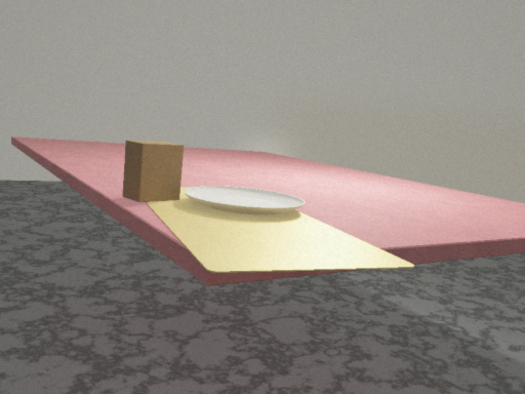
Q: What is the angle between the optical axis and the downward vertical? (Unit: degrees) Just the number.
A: 81
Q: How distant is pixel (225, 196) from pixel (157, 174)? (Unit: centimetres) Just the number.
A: 15
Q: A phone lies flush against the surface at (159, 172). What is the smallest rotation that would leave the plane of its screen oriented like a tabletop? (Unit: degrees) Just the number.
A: 90
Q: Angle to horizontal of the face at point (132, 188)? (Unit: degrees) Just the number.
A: 90
